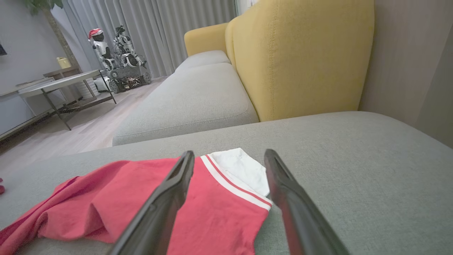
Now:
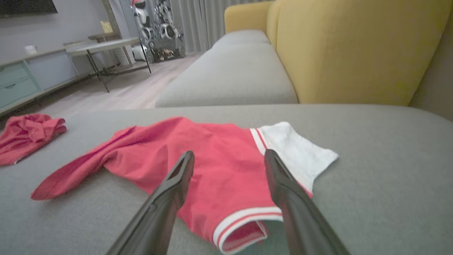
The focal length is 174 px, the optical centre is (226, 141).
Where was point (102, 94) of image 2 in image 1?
[63, 133]
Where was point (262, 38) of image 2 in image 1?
[222, 58]
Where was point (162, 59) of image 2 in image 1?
[127, 88]
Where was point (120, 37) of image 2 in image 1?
[79, 70]
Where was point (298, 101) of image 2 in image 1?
[258, 118]
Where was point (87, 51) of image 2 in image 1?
[42, 90]
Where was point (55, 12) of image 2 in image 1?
[4, 53]
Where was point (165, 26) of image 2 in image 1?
[126, 55]
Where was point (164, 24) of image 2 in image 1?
[125, 54]
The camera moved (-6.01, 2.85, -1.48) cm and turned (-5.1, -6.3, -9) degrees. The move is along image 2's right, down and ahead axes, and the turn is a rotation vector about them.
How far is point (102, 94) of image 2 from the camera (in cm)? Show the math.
Same point in image 1: (63, 133)
Lens distortion: too large to triangulate
Depth by eye ≈ 191.6 cm
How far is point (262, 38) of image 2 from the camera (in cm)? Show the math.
Same point in image 1: (222, 58)
Lens distortion: small
With the camera's turn undone = (222, 58) rotated by (5.1, 6.3, 9) degrees = (256, 39)
Disparity in x = 256 - 262 = -6 px, too small to triangulate
Depth by eye ≈ 171.1 cm
